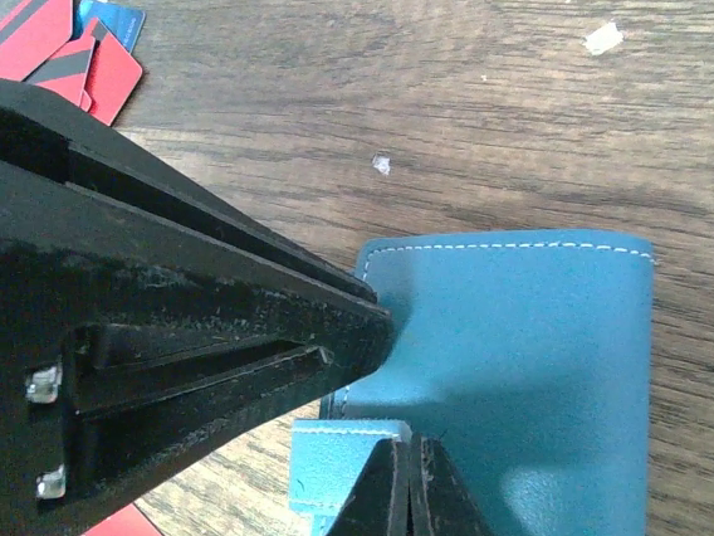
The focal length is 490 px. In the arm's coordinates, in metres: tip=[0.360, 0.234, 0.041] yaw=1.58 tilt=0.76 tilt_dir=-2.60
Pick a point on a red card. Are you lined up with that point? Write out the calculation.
Red card: at (38, 27)
Spot straight below the gripper: (456, 454)
Offset right in the picture ≈ -0.211 m
Offset up in the picture ≈ 0.191 m
Picture right, in the arm's axes = (cos(yaw), sin(yaw)) = (cos(1.58), sin(1.58)) = (-0.009, 1.000)
Picture up, in the arm's axes = (-sin(yaw), cos(yaw)) = (-1.000, -0.009)
Move = offset right × picture right + offset up × picture up = -0.211 × (-0.009, 1.000) + 0.191 × (-1.000, -0.009) = (-0.189, -0.213) m
Target = tip + move = (0.360, 0.234) + (-0.189, -0.213) = (0.171, 0.021) m
Distance to move = √((-0.189)² + (-0.213)²) = 0.285 m
Lined up (within 0.02 m)? 0.285 ≥ 0.02, so no
